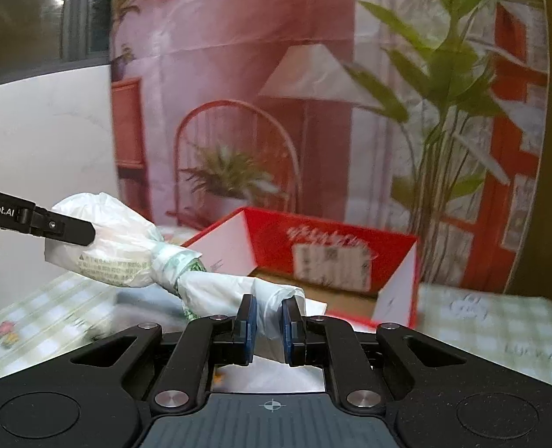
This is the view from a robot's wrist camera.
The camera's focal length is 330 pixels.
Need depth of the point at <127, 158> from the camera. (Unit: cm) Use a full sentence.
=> In camera coordinates, the point at <127, 158> has a depth of 104.4 centimetres.
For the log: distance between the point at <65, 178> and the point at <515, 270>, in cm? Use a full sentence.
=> In the real scene, the point at <65, 178> and the point at <515, 270> are separated by 144.8 centimetres, point to point.
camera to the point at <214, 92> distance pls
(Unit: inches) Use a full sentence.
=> From the lens, the point at <214, 92> is about 30.6 inches away.
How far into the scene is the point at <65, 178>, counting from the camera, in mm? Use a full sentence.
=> The distance from the camera to the point at <65, 178> is 1080 millimetres.
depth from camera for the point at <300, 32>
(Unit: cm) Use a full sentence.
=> The depth of the point at <300, 32> is 60.9 centimetres.
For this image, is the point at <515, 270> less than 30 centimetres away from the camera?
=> Nope
